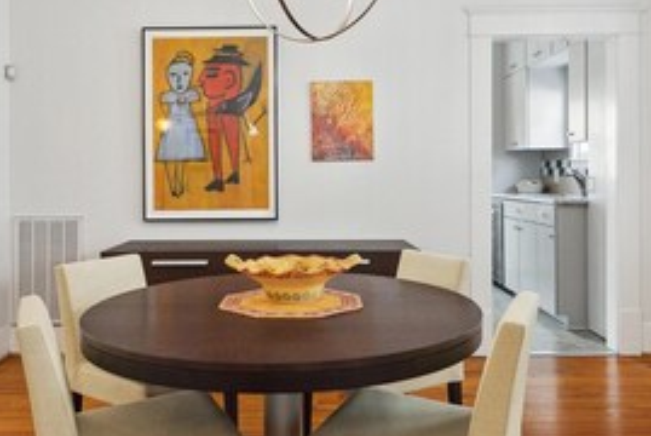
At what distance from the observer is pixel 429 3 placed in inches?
167

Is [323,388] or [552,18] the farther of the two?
[552,18]

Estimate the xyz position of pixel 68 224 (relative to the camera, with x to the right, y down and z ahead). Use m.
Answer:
(-1.65, 0.03, 4.28)

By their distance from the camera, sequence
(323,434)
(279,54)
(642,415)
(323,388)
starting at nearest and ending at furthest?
1. (323,388)
2. (323,434)
3. (642,415)
4. (279,54)

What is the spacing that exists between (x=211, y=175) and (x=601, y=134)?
278cm

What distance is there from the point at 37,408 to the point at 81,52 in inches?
125

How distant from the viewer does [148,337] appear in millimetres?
1687

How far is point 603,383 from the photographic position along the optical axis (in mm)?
3742

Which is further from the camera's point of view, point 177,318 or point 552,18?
point 552,18

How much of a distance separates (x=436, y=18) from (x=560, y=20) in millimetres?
790

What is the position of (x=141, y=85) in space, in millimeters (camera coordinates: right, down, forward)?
(-1184, -855, 4242)

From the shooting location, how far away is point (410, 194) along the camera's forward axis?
14.2 feet

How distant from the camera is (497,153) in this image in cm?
736

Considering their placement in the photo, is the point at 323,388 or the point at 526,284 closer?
the point at 323,388

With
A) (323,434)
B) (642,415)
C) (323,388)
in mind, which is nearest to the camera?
(323,388)

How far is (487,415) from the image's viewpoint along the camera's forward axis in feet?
5.20

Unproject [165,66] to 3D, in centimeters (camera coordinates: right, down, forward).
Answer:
(-102, -97, 421)

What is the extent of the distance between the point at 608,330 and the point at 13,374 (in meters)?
3.77

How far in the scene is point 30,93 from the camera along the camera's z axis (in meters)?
4.25

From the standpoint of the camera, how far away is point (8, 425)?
3173 mm

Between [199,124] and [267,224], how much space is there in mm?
773

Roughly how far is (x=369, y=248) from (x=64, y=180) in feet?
6.67

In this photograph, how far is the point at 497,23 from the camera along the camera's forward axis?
4225 millimetres
